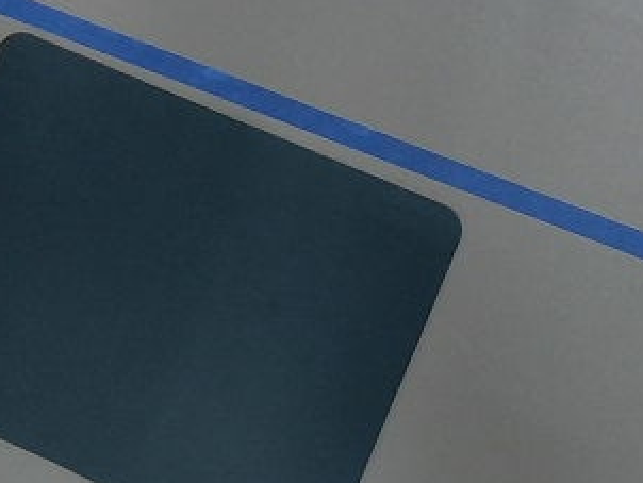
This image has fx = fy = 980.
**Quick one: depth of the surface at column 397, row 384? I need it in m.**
0.399

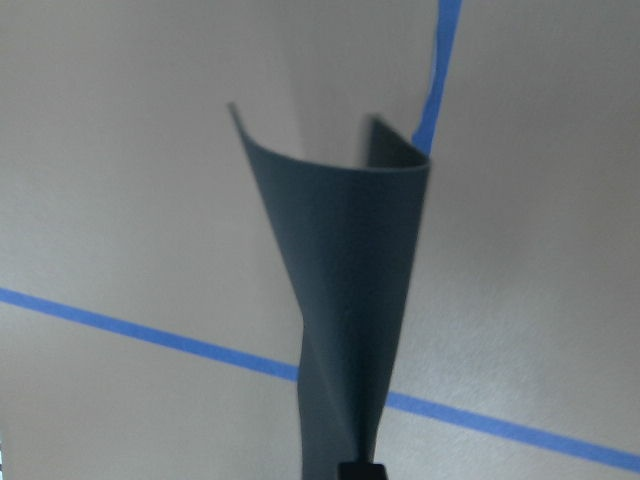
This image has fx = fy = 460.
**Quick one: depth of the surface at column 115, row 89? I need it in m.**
0.260

